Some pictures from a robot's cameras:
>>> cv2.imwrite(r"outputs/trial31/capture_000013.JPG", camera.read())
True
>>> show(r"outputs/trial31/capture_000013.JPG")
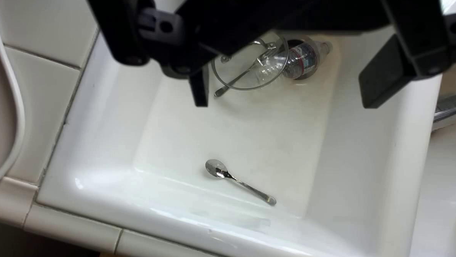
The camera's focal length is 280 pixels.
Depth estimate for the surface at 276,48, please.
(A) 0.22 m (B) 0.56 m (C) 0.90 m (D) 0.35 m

D

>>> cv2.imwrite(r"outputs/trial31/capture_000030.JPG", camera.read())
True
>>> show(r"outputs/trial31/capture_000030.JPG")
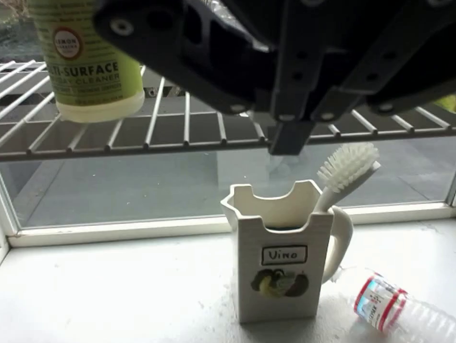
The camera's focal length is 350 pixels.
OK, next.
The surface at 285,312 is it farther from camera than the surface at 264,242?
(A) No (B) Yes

B

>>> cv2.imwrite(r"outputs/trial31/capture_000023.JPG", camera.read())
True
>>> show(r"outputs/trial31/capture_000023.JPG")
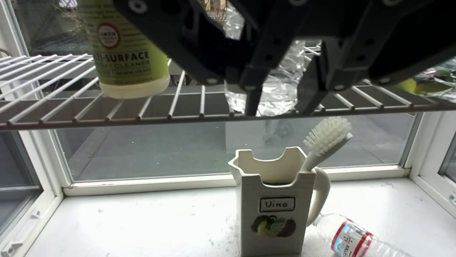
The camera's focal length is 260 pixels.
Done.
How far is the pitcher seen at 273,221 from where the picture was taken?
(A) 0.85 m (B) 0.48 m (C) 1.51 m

B

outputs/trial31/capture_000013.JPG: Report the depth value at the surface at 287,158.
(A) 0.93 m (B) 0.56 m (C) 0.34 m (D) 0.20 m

C

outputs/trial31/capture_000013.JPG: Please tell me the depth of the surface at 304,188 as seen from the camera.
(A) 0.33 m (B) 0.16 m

A

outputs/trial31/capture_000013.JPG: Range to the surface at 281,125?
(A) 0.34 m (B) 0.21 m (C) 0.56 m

A

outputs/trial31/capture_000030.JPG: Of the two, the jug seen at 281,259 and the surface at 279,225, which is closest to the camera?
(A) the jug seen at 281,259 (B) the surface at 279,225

A

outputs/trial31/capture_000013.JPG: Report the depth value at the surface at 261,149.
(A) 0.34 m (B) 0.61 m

A

